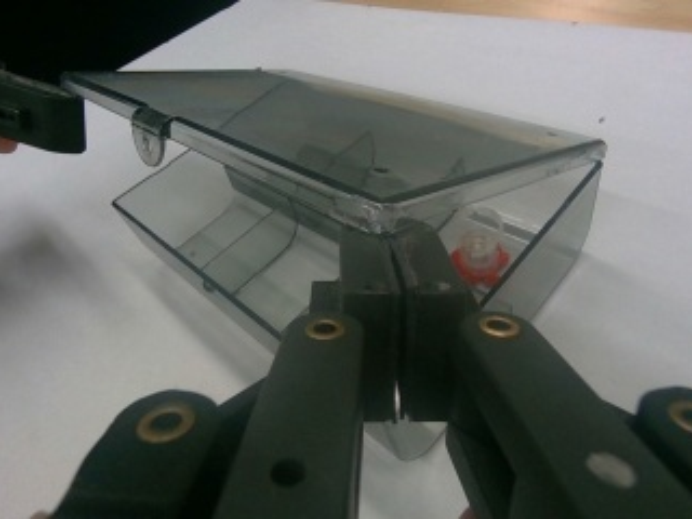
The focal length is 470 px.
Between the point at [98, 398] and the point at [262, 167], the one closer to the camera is the point at [262, 167].
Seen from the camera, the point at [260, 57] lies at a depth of 43.0 cm.
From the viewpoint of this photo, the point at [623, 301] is 17.7 cm away.
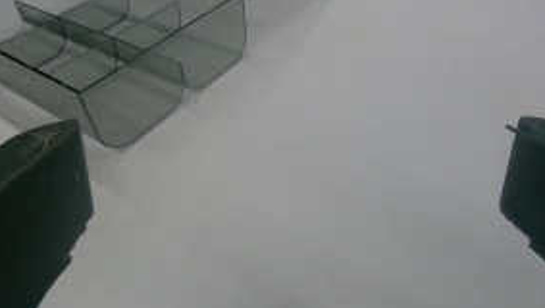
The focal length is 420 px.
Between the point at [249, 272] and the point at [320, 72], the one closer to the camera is the point at [249, 272].
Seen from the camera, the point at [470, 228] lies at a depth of 17.6 cm.
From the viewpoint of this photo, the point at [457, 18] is 30.0 cm away.
